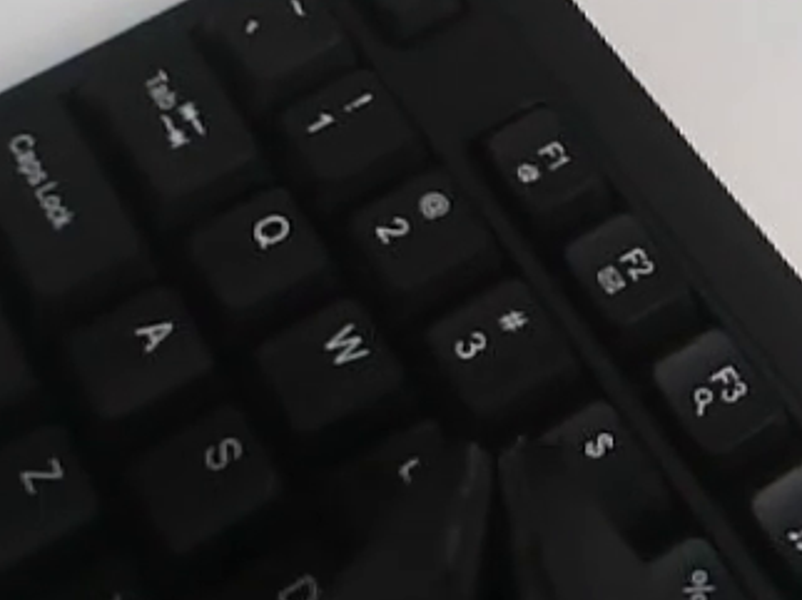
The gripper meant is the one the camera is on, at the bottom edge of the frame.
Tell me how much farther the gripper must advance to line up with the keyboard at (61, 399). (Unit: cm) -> The approach depth from the fingertips to the keyboard is about 3.5 cm.
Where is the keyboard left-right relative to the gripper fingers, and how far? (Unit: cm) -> The lateral move that lines the hand up with the keyboard is 5.2 cm left.
